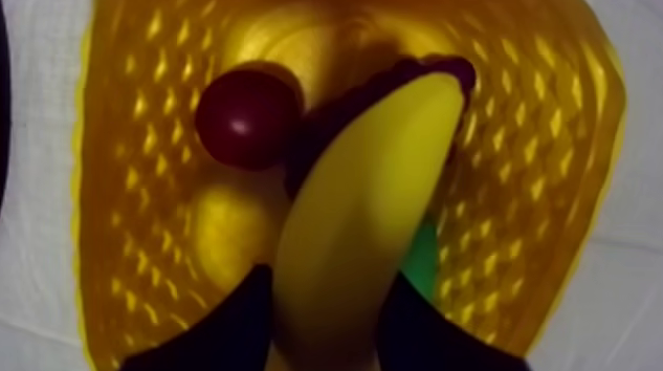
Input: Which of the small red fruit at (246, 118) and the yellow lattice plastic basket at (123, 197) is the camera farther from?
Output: The small red fruit
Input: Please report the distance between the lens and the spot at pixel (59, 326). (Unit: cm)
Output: 24.2 centimetres
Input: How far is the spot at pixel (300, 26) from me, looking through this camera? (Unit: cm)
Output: 19.0 centimetres
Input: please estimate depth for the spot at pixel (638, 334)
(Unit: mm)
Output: 278 millimetres
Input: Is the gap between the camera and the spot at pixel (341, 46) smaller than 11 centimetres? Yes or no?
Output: No
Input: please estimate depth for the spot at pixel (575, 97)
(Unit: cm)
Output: 14.0 centimetres
